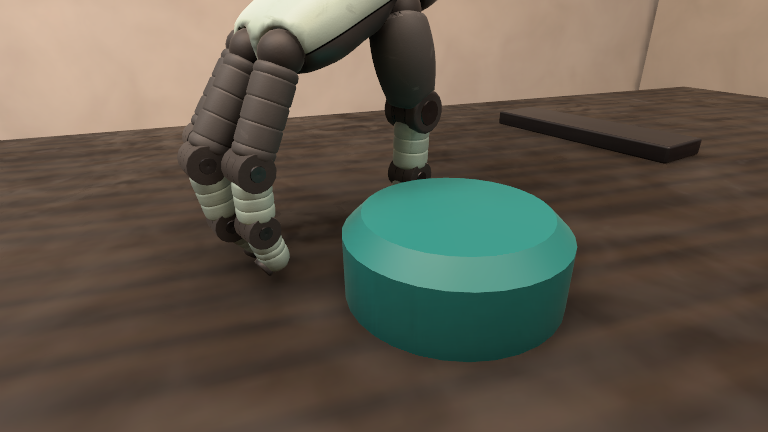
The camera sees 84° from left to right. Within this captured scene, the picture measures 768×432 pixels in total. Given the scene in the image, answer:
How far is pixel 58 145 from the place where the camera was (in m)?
0.416

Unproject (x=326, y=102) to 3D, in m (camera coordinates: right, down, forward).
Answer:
(-0.306, -0.604, 2.265)

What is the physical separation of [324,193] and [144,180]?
14.2 cm

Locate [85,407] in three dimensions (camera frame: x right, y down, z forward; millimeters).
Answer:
(-90, 58, 129)

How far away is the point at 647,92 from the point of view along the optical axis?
65.6cm

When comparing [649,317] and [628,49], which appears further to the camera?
[628,49]

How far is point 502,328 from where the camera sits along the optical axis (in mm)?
139

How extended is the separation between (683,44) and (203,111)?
10.342 ft

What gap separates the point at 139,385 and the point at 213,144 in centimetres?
8.9

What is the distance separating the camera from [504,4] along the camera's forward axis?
7.767 ft

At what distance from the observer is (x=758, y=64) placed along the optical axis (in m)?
2.180

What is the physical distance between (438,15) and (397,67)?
7.677 ft

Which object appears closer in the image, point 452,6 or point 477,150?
point 477,150

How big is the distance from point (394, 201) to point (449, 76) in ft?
7.918

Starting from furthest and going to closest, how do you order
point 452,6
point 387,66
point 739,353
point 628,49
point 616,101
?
point 628,49, point 452,6, point 616,101, point 387,66, point 739,353

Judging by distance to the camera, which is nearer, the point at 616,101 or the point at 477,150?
the point at 477,150

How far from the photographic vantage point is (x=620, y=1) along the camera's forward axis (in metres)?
2.592

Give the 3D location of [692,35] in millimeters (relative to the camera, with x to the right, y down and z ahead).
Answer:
(1790, -1047, 2470)

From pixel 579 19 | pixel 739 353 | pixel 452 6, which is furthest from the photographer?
pixel 579 19

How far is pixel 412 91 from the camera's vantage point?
0.191 metres

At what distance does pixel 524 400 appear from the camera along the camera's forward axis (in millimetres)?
128

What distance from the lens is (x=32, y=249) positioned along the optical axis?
221 mm

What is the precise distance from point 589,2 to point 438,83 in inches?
41.36
